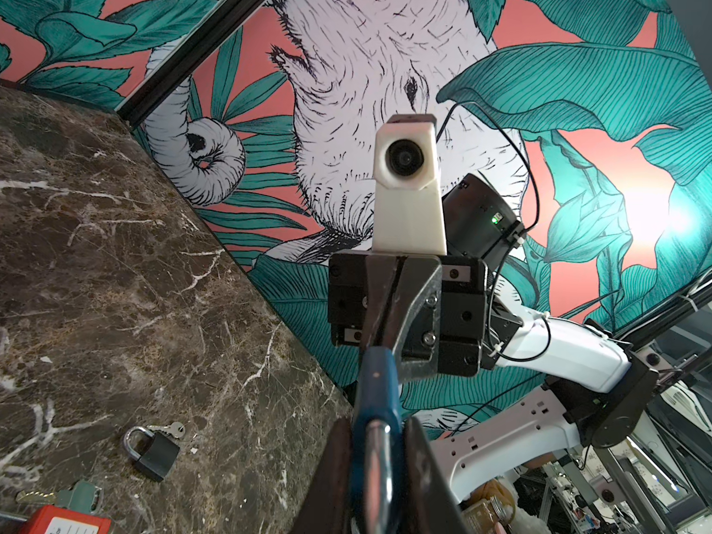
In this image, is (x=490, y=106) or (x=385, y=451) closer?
(x=385, y=451)

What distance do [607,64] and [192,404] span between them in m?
0.877

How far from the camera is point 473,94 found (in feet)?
2.004

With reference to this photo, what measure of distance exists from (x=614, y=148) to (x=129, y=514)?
0.893 m

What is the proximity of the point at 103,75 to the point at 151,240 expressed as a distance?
316 mm

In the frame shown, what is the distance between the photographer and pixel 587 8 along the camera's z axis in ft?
1.825

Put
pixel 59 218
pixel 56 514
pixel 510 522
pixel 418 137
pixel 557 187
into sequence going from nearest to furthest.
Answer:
pixel 418 137, pixel 56 514, pixel 59 218, pixel 557 187, pixel 510 522

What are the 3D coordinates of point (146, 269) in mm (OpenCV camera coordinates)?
(-282, 3, 451)

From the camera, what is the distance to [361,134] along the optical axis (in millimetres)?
651

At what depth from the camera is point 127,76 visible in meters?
0.603

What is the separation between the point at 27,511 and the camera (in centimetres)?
24.1

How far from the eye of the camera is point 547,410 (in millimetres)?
411

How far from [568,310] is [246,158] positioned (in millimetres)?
782

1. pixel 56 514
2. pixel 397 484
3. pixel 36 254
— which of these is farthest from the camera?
pixel 36 254

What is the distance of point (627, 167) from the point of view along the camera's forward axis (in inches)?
24.24

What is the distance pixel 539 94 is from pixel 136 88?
79.7cm

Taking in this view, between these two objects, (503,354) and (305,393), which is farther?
(305,393)

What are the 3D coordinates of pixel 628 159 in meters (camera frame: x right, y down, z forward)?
(0.567, -0.208, 0.612)

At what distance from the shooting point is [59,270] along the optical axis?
353mm

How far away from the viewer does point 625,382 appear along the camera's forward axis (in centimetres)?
35.5

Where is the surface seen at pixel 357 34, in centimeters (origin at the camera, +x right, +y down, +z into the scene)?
(0.6, -43.2, 61.1)

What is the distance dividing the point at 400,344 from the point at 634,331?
839mm

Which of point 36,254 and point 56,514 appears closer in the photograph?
point 56,514
